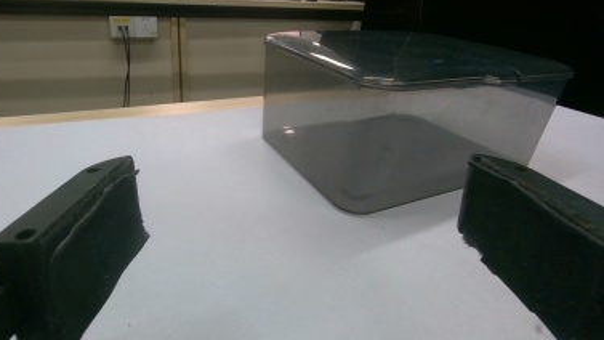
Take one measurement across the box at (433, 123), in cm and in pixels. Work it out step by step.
True size ≈ 25.3 cm
Edge pixels: (265, 118), (543, 127)
Size in the image = √((543 − 265)² + (127 − 118)²) = 278 px
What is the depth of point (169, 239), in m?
0.222
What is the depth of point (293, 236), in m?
0.232
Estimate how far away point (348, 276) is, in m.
0.204
